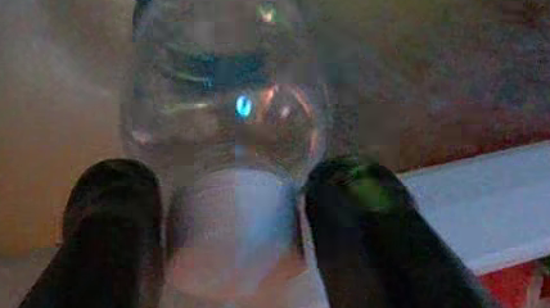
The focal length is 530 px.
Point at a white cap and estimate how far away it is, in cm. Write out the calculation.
Position in the image: (235, 243)
Edge pixels: (168, 240), (298, 226)
Size in pixels = sqrt((298 - 168)^2 + (240 - 226)^2) = 131 px
True size ≈ 2.4 cm
Distance from the camera = focal length * true size / size in pixels = 530 * 2.4 / 131 = 9.7 cm
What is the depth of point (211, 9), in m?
0.144
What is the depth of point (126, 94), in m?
0.143
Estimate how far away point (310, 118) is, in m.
0.127
